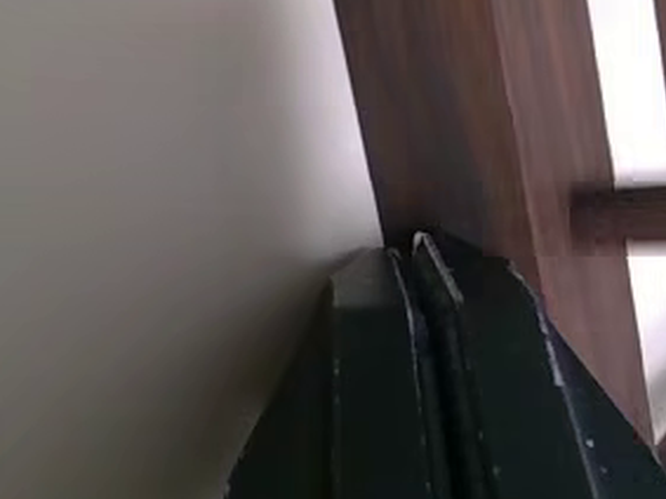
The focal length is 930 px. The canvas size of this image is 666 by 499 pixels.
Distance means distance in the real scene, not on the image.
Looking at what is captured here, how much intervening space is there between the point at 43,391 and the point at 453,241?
0.134 feet

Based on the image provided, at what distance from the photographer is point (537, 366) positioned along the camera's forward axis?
0.071 m

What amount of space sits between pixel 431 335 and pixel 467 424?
0.52 inches

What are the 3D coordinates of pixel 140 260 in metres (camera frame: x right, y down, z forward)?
(-0.017, 0.001, 0.081)

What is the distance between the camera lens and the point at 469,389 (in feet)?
0.226

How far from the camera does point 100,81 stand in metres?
0.078

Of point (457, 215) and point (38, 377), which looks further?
point (457, 215)

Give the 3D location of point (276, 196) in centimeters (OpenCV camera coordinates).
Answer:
(-0.6, -0.5, 9.2)

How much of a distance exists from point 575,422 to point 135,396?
3.7cm

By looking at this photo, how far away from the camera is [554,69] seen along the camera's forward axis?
0.103 metres

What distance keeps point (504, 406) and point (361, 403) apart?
11 mm

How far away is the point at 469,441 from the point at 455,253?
0.027 m

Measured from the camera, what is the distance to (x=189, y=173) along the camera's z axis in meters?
0.084

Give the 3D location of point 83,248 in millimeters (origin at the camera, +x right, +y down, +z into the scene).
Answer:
(-21, 0, 78)

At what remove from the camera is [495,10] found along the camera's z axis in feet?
0.304

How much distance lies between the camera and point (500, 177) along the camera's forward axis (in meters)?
0.099

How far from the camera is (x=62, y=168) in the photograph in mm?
76

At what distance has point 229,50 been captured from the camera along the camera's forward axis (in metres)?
0.087
